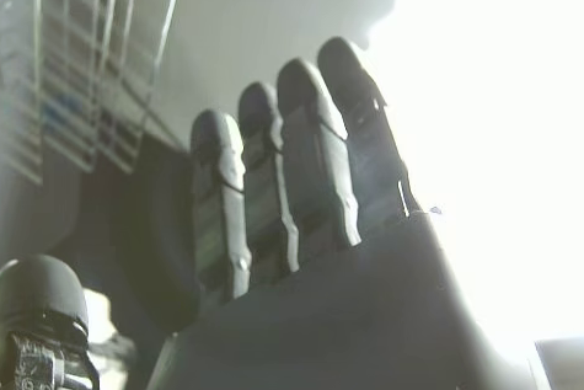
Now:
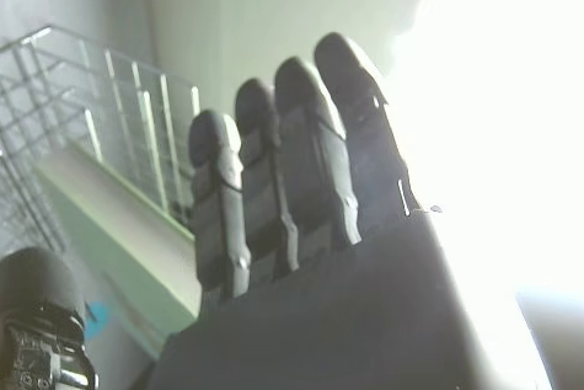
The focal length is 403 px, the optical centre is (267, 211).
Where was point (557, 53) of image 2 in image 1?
[537, 51]
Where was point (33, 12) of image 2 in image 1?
out of view
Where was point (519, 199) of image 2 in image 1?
[446, 182]
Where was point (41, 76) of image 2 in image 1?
out of view
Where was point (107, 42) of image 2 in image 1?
out of view
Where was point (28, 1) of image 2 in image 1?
out of view
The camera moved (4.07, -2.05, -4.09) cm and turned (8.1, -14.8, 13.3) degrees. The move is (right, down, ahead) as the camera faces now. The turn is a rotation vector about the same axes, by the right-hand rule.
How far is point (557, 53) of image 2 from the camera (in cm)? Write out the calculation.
Same point in image 1: (537, 51)
Lens distortion: small
Without the rotation = (537, 51) rotated by (-8.1, 14.8, -13.3) degrees = (647, 7)
Shift in x = 647 - 557 = 90 px
Pixels from centre = 647 - 267 = 380 px
Depth = (focal length * move right - pixels from centre * move ahead) / shift = (403 * 4.07 - 380 * (-4.09)) / 90 = (1640.21 - (-1554.2)) / 90 = 3194.41 / 90 = 35.5 cm
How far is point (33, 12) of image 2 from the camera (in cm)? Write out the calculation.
Same point in image 1: out of view, so can't triangulate
Depth by eye: about 34.9 cm
